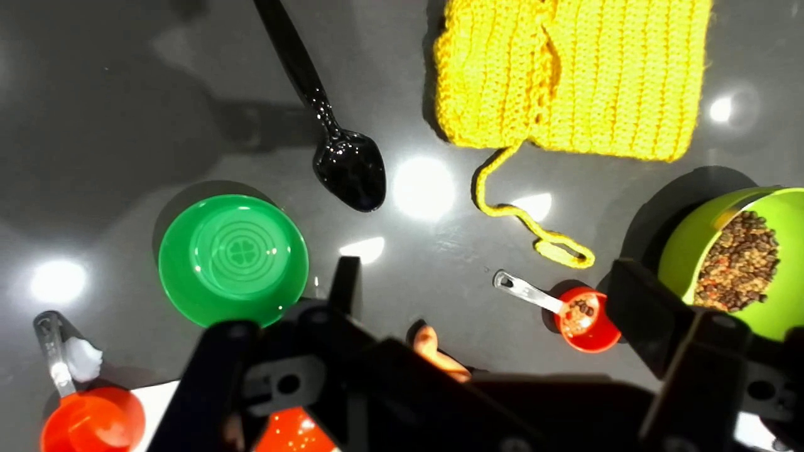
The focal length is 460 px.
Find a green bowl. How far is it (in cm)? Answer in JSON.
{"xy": [233, 250], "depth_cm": 42.3}
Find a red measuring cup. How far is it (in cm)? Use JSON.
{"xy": [96, 422], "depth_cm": 42.6}
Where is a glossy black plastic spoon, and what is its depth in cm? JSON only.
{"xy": [347, 161], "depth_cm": 40.5}
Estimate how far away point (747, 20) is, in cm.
47.1
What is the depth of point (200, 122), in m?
0.40
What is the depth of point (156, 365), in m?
0.44
